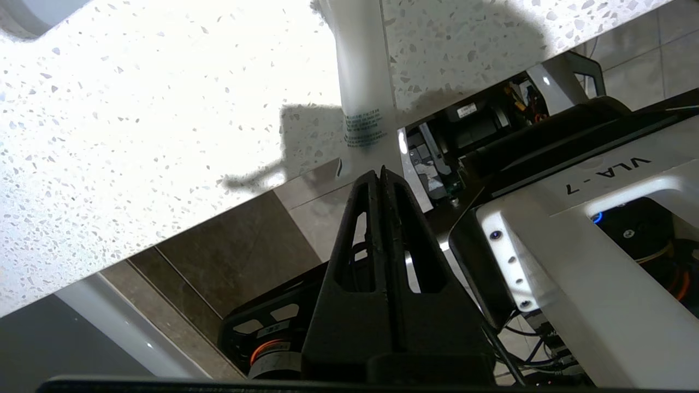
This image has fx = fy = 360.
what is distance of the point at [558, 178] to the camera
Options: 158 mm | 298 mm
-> 298 mm
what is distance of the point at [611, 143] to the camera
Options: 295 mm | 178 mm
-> 295 mm
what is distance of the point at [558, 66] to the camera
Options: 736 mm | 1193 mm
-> 736 mm
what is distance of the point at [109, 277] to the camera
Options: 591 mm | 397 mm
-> 591 mm
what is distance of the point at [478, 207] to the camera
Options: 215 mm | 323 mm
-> 323 mm
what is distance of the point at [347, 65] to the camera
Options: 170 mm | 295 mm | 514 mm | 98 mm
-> 170 mm
